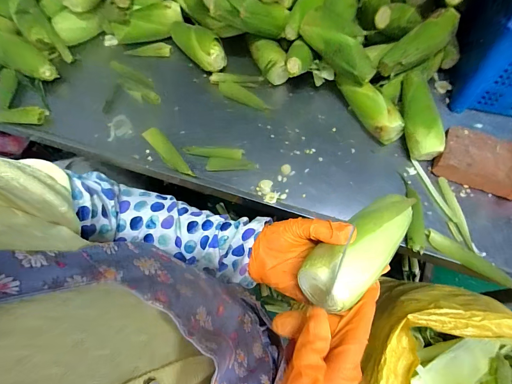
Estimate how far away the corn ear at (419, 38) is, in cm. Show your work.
Endpoints: (380, 73), (459, 15)
Real size ≈ 23.2 cm
Size in the image = sqrt((459 - 380)^2 + (73 - 15)^2) = 98 px
Focal length ≈ 280 px
Depth = focal length * real size / size in the image = 280 * 23.2 / 98 = 66.3 cm
